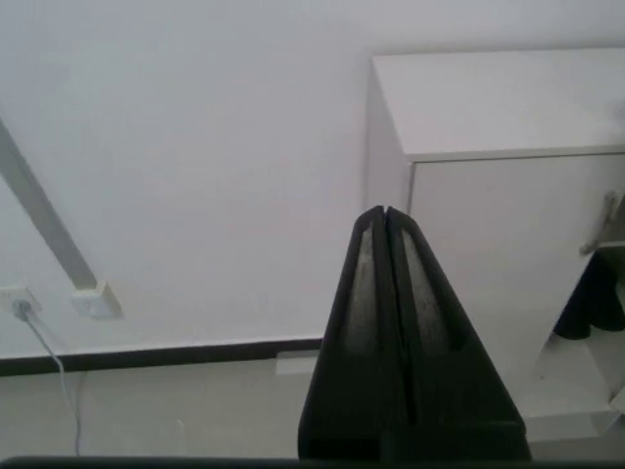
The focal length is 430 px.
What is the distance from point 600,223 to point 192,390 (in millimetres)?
831

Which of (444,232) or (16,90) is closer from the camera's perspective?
(444,232)

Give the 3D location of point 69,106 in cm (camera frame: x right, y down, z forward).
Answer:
(-31.1, -16.5, 57.8)

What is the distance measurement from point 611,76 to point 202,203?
1.866 feet

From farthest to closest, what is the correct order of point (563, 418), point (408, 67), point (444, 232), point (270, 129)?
point (563, 418)
point (270, 129)
point (408, 67)
point (444, 232)

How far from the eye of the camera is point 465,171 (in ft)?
1.143

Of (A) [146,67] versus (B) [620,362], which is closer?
(A) [146,67]

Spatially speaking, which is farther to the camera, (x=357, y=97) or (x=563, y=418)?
(x=563, y=418)

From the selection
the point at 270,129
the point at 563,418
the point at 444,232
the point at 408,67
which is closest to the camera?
the point at 444,232

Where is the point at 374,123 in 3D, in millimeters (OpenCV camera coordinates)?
(75, -135, 513)

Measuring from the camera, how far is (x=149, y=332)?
903mm

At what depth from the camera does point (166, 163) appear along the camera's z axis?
0.636 m

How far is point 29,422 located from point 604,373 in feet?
3.737

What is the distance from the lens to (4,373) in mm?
975

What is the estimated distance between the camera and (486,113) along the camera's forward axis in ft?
1.242

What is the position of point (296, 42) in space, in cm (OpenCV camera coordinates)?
(-1.9, -23.6, 52.9)

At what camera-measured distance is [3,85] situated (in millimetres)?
561

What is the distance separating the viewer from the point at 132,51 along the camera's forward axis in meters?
0.534

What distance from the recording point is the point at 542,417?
804 millimetres

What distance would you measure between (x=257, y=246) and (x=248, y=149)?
18.9 centimetres

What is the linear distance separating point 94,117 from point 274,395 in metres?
0.623

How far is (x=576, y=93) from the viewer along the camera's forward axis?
1.332 feet

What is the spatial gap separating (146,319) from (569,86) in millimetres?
813
